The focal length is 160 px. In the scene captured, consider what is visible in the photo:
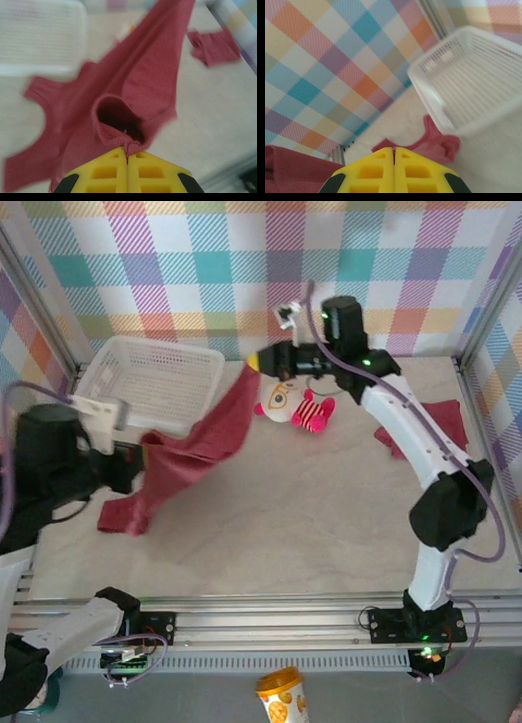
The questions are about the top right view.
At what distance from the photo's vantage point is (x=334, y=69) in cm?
61.9

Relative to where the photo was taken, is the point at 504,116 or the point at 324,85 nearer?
the point at 504,116

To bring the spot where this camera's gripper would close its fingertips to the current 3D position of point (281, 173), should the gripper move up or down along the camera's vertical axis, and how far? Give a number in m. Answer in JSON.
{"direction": "down", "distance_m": 0.071}

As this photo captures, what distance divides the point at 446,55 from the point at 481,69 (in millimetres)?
131

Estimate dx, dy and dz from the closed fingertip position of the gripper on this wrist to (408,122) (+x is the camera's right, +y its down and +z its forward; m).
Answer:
(0.060, 0.061, 0.498)

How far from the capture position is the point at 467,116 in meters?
0.455

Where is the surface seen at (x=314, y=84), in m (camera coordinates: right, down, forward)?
(-0.302, -0.049, 0.616)

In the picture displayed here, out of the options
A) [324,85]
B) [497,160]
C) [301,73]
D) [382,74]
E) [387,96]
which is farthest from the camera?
[387,96]

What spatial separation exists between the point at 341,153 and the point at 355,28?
1.804ft

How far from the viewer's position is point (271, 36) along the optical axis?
0.499 metres

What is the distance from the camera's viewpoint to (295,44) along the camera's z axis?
53.3cm

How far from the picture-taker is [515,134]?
0.363m

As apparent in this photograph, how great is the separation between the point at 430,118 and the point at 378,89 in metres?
0.320

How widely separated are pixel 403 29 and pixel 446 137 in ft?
1.580

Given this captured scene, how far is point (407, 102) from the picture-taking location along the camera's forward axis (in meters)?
0.660

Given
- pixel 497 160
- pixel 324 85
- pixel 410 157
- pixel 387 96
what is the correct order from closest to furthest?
pixel 410 157, pixel 497 160, pixel 324 85, pixel 387 96

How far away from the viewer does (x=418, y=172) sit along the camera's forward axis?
72mm

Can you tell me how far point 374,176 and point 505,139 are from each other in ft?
1.355

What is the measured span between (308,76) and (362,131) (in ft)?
1.226

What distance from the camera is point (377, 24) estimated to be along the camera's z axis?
605 mm

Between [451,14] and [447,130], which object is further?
[451,14]

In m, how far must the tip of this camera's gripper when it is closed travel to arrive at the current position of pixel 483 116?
0.304

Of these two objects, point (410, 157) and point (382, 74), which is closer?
point (410, 157)

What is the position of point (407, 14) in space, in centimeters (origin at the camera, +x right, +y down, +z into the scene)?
(6.3, -33.3, 63.2)

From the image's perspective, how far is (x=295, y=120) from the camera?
651 millimetres

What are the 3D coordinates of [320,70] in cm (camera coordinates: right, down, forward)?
(-27.2, -10.3, 60.1)

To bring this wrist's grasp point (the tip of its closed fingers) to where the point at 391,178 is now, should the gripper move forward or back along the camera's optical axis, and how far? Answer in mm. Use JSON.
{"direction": "back", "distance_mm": 32}
